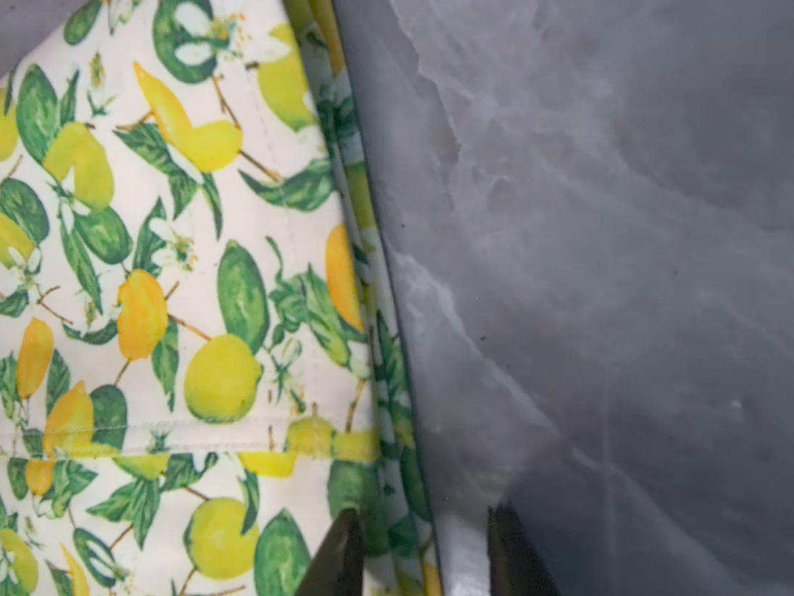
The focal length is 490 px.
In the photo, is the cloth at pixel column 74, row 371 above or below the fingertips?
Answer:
above
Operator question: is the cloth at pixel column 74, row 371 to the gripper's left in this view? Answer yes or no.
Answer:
yes
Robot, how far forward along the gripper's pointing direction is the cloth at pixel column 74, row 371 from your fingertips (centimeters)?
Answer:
6
